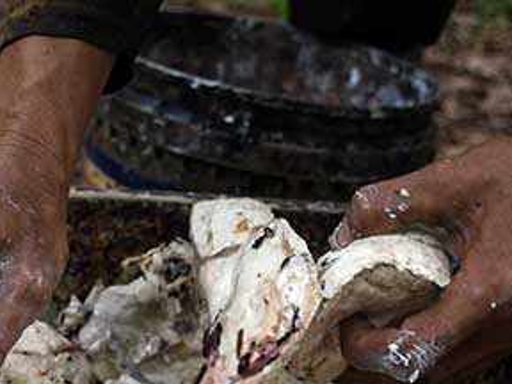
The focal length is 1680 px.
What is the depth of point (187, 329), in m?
1.075
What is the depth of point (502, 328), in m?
0.937
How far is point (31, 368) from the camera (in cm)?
104.4
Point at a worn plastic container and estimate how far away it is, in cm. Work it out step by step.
Location: (262, 112)
Edge pixels: (95, 120), (432, 112)
Size in pixels = √((432 − 95)² + (120 − 112)²) = 337 px
Actual size ≈ 26.0 cm
Distance from the camera = focal length × actual size ÷ size in pixels = 1680 × 26.0 ÷ 337 = 129.6 cm
